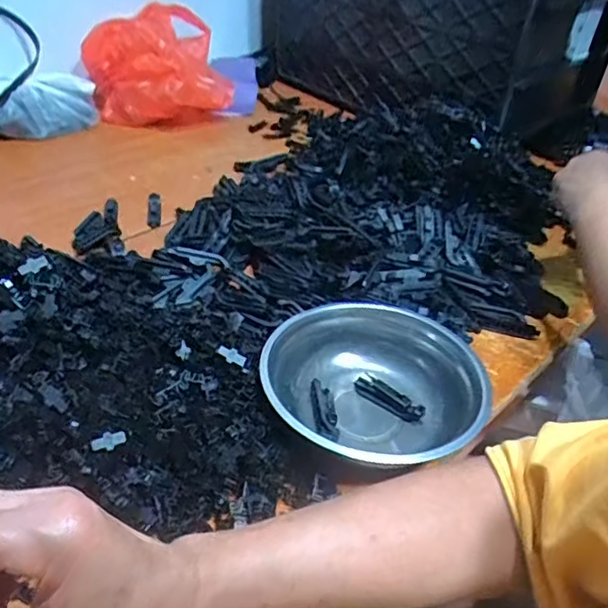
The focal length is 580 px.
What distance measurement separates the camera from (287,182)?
0.93 meters

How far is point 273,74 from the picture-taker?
1.42 meters

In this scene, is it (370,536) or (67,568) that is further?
(370,536)

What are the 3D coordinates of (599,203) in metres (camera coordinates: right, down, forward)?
(0.327, -0.111, 0.657)

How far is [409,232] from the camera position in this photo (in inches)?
31.21

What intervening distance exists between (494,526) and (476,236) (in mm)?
552

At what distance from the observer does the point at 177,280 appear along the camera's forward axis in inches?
27.00

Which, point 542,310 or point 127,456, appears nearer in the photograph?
point 127,456

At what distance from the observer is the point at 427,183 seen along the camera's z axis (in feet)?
2.94

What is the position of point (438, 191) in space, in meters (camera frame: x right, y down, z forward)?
(0.201, -0.169, 0.880)

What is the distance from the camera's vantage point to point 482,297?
0.71 meters

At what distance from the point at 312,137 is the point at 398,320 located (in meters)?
0.61

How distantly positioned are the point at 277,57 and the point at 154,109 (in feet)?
1.42

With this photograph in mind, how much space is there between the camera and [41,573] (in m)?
0.23

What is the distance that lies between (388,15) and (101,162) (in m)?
0.64

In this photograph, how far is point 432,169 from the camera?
916 millimetres

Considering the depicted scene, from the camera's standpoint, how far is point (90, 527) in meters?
0.24

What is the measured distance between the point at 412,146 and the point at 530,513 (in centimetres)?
72.3

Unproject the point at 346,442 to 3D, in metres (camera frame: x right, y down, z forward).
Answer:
(0.039, 0.127, 0.525)

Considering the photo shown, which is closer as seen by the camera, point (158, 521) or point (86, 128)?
point (158, 521)

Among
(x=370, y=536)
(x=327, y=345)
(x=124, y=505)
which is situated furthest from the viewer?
(x=327, y=345)

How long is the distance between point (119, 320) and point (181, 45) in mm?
869

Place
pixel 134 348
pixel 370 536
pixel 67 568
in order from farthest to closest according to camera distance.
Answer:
pixel 134 348
pixel 370 536
pixel 67 568
